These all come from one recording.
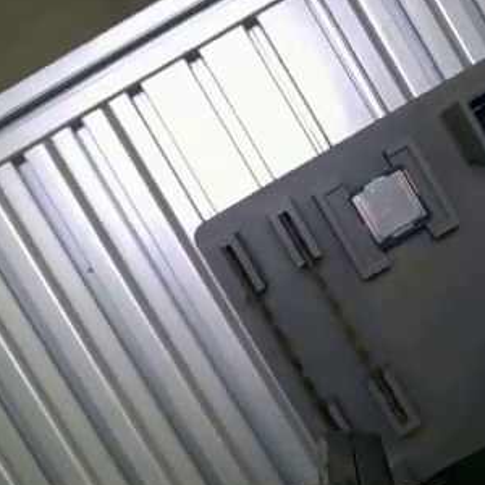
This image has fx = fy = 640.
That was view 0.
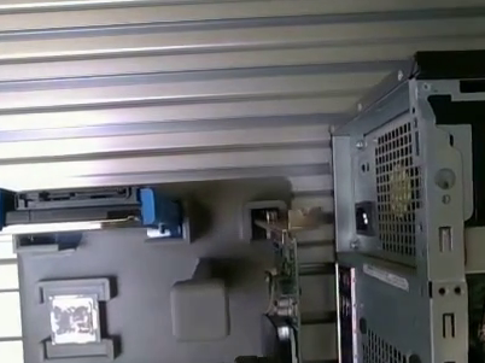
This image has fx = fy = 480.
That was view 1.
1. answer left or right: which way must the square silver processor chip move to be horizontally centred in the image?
right
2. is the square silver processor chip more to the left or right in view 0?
right
